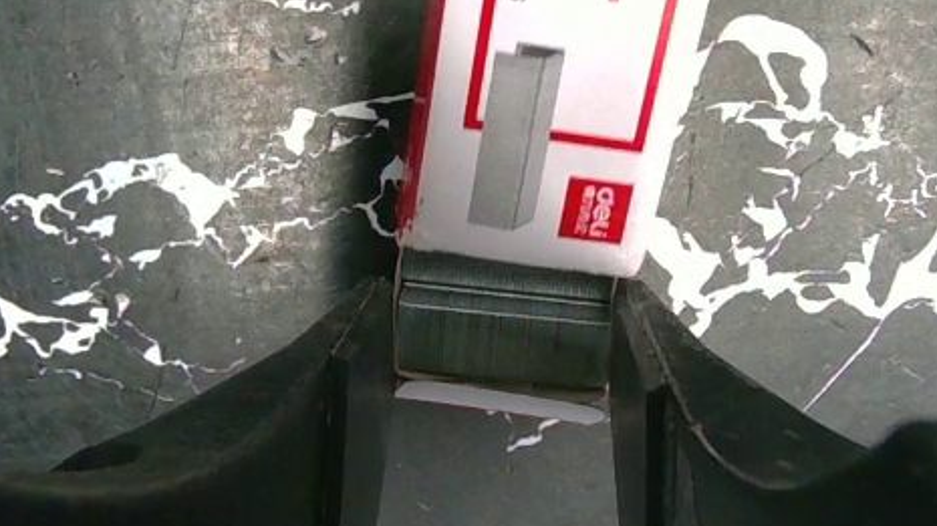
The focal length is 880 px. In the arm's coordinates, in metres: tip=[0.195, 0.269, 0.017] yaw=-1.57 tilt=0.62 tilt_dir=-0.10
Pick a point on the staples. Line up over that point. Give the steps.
Staples: pixel (504, 321)
Spot straight below the gripper: (501, 297)
Error right in the image: about 0.001 m
Error up in the image: about 0.001 m
Image right, in the arm's axes = (cos(yaw), sin(yaw)) = (cos(-1.57), sin(-1.57)) = (0.001, -1.000)
Image up, in the arm's axes = (-sin(yaw), cos(yaw)) = (1.000, 0.001)
Move = error right * image right + error up * image up = 0.001 * (0.001, -1.000) + 0.001 * (1.000, 0.001) = (0.001, -0.001) m
Target = tip + move = (0.195, 0.269) + (0.001, -0.001) = (0.196, 0.268) m
Distance to move = sqrt(0.001^2 + (-0.001)^2) = 0.001 m
Lined up already (within 0.02 m)? 0.001 < 0.02, so yes
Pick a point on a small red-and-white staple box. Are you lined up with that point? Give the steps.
Small red-and-white staple box: pixel (569, 45)
Spot straight below the gripper: (501, 297)
Error right in the image: about 0.010 m
Error up in the image: about 0.044 m
Image right, in the arm's axes = (cos(yaw), sin(yaw)) = (cos(-1.57), sin(-1.57)) = (0.001, -1.000)
Image up, in the arm's axes = (-sin(yaw), cos(yaw)) = (1.000, 0.001)
Move = error right * image right + error up * image up = 0.010 * (0.001, -1.000) + 0.044 * (1.000, 0.001) = (0.044, -0.010) m
Target = tip + move = (0.195, 0.269) + (0.044, -0.010) = (0.239, 0.259) m
Distance to move = sqrt(0.044^2 + (-0.010)^2) = 0.045 m
Lined up (within 0.02 m)? 0.045 >= 0.02, so no
